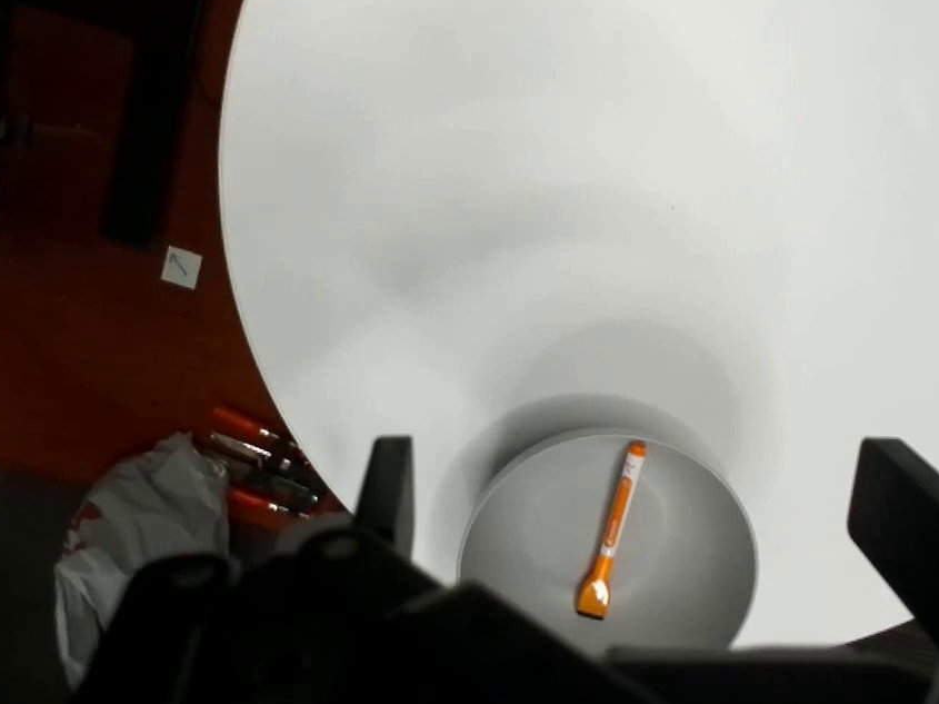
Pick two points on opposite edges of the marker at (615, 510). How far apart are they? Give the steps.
True size ≈ 11.2 cm
Edges: (589, 617), (632, 443)
Size in the image = √((632 - 589)² + (617 - 443)²) = 179 px
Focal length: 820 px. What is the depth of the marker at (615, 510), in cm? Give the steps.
Distance from the camera = focal length · true size / size in the image = 820 · 11.2 / 179 = 51.3 cm
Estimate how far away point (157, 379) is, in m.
1.274
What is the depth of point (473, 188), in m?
0.466
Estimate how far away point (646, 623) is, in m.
0.504
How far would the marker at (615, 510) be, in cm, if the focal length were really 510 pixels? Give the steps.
Distance from the camera = focal length · true size / size in the image = 510 · 11.2 / 179 = 31.9 cm
